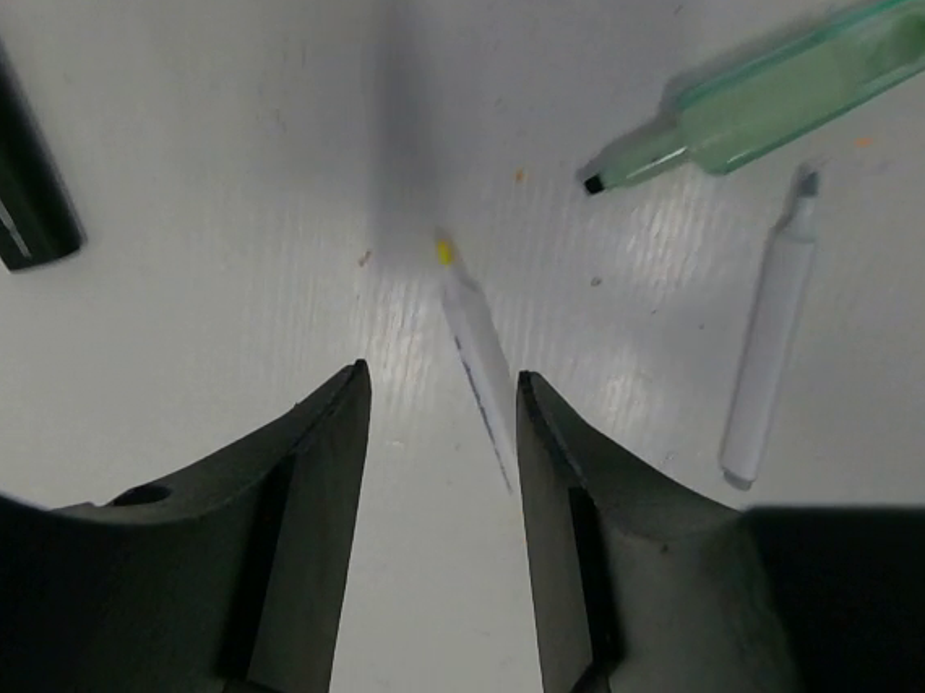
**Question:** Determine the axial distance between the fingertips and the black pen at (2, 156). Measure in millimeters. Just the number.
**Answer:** 69

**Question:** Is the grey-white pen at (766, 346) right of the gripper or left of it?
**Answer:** right

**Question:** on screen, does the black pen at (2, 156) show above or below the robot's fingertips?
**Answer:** Above

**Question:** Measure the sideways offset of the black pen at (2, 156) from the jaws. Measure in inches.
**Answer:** left by 5.2

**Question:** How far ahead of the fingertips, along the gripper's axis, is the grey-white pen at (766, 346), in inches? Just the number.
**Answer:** 1.8

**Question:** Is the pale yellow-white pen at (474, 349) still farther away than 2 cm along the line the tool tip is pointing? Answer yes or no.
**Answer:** Yes

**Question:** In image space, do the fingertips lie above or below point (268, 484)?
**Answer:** Above

